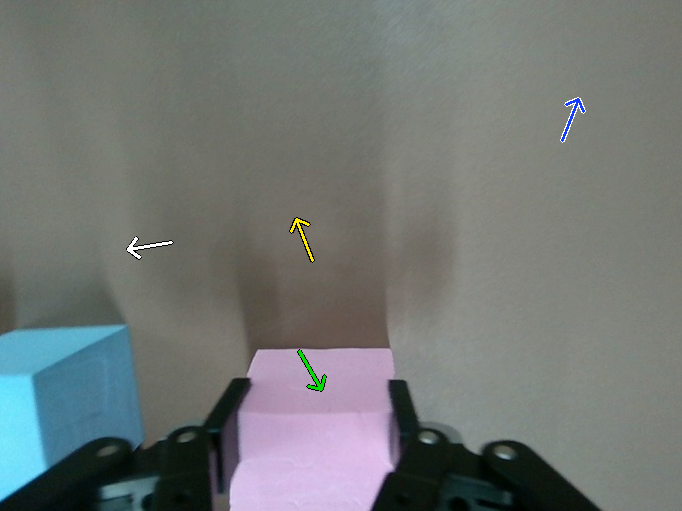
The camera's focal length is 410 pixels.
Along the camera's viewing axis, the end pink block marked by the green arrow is 157mm out.
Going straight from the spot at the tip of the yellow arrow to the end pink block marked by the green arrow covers 75mm.
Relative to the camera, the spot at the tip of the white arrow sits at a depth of 194mm.
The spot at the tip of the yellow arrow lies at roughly 188mm from the camera.
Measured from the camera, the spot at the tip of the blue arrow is 174mm away.
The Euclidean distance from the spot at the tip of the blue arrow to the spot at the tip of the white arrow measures 212mm.
